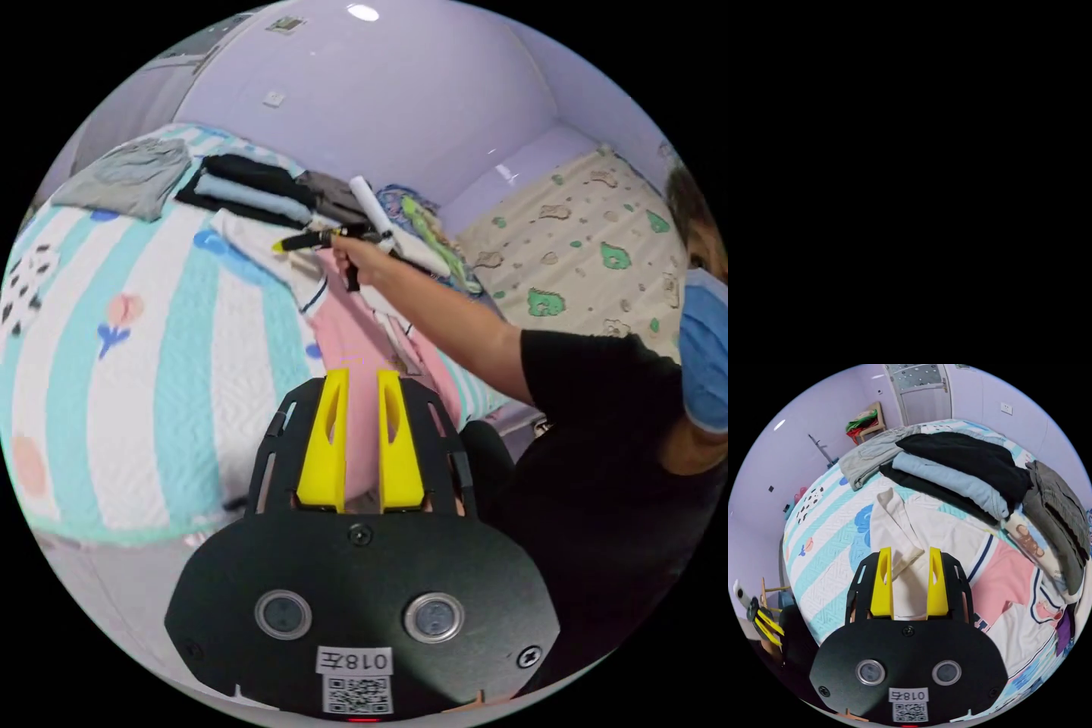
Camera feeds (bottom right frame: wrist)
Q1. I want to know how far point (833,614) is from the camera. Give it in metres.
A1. Roughly 0.154 m from the viewpoint.

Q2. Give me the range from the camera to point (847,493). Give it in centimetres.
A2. Its depth is about 24.4 cm.

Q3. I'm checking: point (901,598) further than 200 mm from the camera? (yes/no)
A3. No.

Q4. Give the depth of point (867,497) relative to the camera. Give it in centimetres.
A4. I'd say 22.6 cm.

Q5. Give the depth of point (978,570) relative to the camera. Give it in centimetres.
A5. 13.9 cm or so.

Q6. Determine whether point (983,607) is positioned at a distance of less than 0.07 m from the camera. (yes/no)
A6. No.

